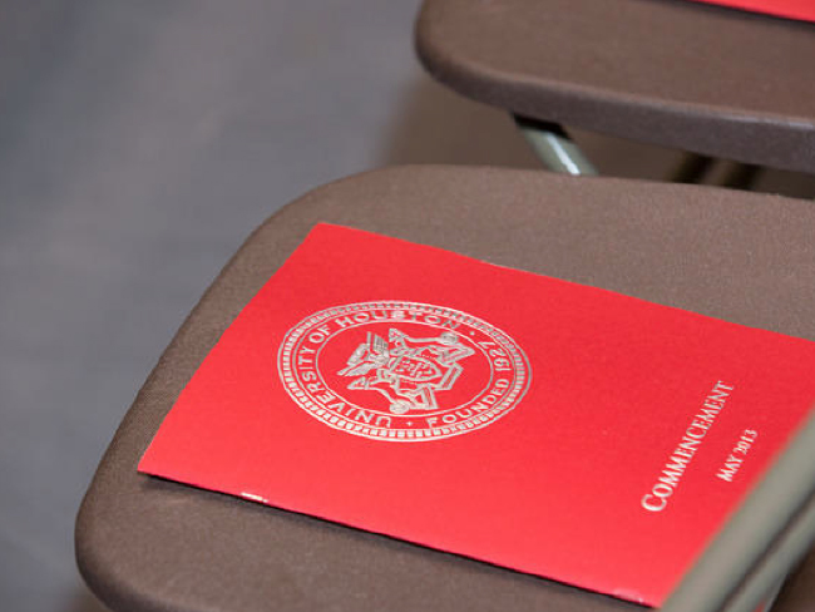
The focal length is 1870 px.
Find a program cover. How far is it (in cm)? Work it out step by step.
Pixel: (485, 410)
Edge pixels: (194, 380), (781, 445)
Span in pixels = √((781 − 194)² + (445 − 380)²) = 591 px
Physical span ≈ 19.5 cm
Depth = focal length × physical span / span in pixels = 1870 × 19.5 / 591 = 61.7 cm
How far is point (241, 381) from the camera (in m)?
0.631
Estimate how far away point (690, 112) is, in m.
0.815
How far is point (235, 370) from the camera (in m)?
0.637
